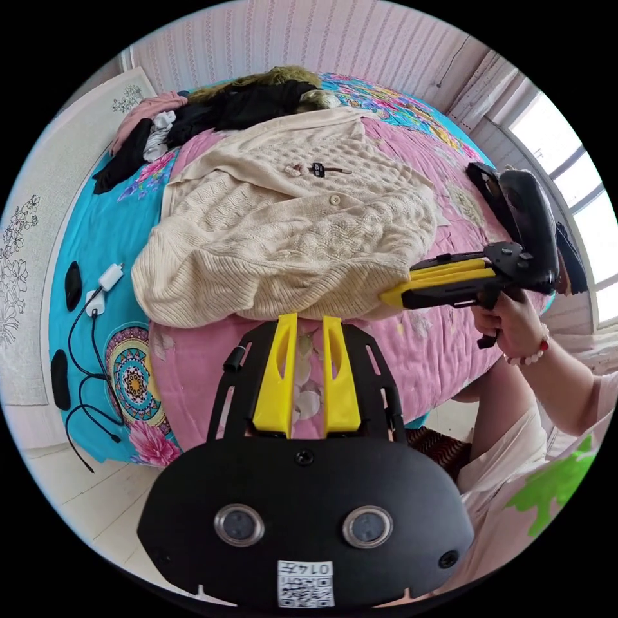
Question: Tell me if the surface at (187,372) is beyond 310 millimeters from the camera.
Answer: no

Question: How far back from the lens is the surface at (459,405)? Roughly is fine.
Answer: about 864 millimeters

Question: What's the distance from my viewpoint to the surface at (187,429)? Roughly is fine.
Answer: about 189 millimeters

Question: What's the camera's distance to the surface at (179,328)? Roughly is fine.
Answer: about 204 millimeters

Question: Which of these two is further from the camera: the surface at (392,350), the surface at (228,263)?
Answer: the surface at (392,350)

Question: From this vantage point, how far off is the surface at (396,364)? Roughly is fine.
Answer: about 246 millimeters

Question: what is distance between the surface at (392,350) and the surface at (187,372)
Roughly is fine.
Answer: about 288 millimeters

